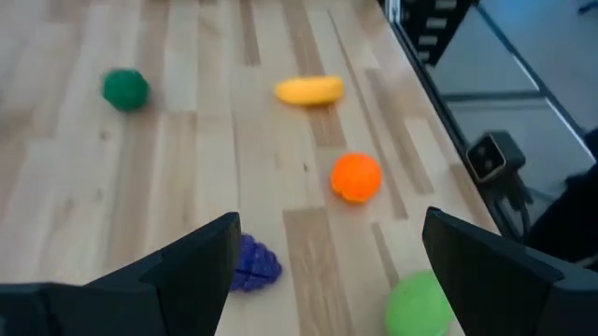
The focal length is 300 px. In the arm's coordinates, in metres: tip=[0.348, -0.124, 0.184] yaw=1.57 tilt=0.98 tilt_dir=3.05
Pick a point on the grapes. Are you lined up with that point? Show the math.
Grapes: pixel (255, 264)
Where the gripper would land, going straight down: (287, 321)
Error right in the picture ≈ -0.031 m
Error up in the picture ≈ 0.035 m
Picture right, in the arm's axes = (cos(yaw), sin(yaw)) = (cos(1.57), sin(1.57)) = (0.001, 1.000)
Picture up, in the arm's axes = (-sin(yaw), cos(yaw)) = (-1.000, 0.001)
Move = error right · picture right + error up · picture up = -0.031 · (0.001, 1.000) + 0.035 · (-1.000, 0.001) = (-0.035, -0.031) m
Target = tip + move = (0.348, -0.124) + (-0.035, -0.031) = (0.313, -0.155) m
Distance to move = √((-0.035)² + (-0.031)²) = 0.047 m
Lined up (within 0.02 m)? 0.047 ≥ 0.02, so no
